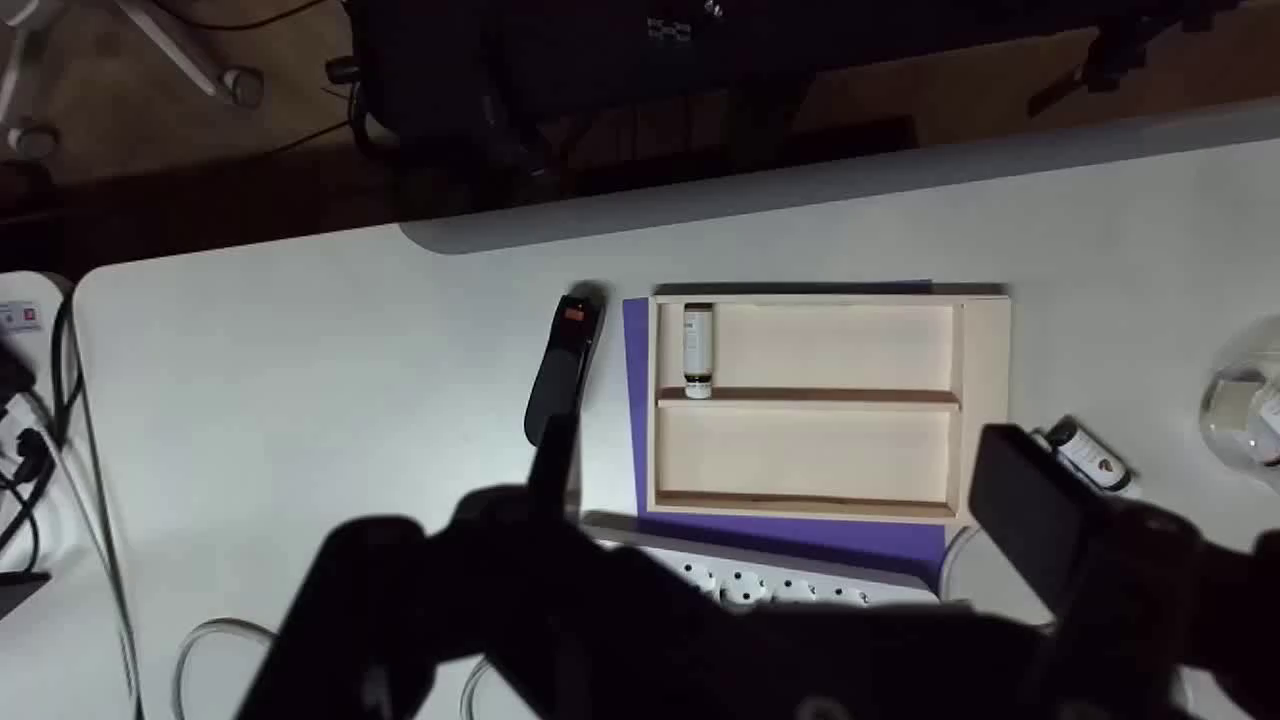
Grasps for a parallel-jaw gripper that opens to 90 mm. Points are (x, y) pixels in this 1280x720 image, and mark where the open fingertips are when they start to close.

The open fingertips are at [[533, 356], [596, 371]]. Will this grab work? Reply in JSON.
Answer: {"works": true}

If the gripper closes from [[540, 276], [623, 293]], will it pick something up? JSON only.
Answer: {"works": false, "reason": "slips"}

